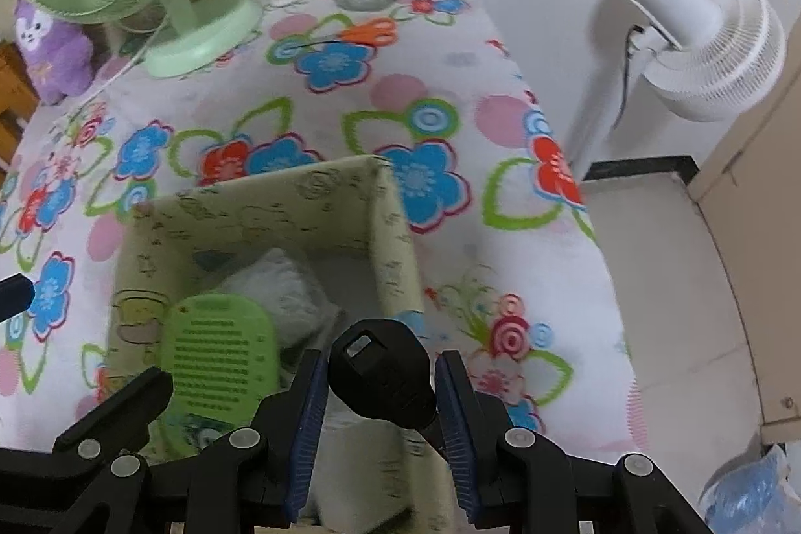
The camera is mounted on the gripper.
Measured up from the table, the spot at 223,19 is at 2.2 cm.
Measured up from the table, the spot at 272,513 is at 17.5 cm.
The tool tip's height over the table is 12.0 cm.
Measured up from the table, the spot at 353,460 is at 7.1 cm.
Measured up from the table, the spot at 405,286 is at 9.9 cm.
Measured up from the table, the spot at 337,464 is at 7.4 cm.
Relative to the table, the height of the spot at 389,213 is 10.0 cm.
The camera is 25.3 cm above the table.
